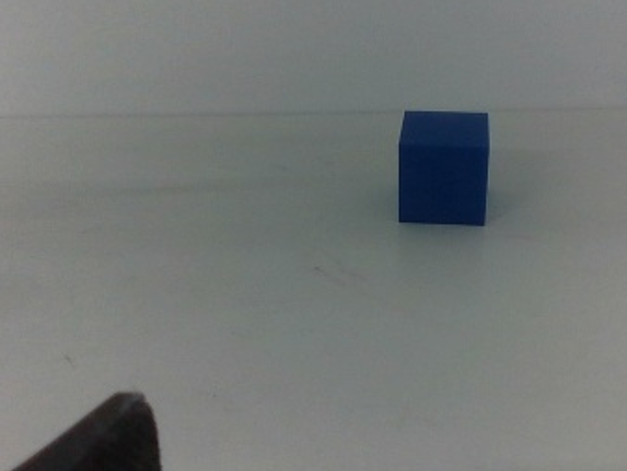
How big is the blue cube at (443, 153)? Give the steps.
Actual span: about 6.6 cm
Edge pixels: (441, 223), (445, 114)
Span in the image = sqrt((445 - 441)^2 + (223 - 114)^2) = 109 px
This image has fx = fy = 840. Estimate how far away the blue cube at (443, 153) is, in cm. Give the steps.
Depth = focal length * actual span / span in the image = 840 * 6.6 / 109 = 50.9 cm
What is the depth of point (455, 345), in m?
0.39
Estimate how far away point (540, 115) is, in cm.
63.8
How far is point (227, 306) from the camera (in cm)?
42.1
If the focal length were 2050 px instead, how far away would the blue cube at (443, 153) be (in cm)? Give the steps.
Depth = focal length * actual span / span in the image = 2050 * 6.6 / 109 = 124.1 cm
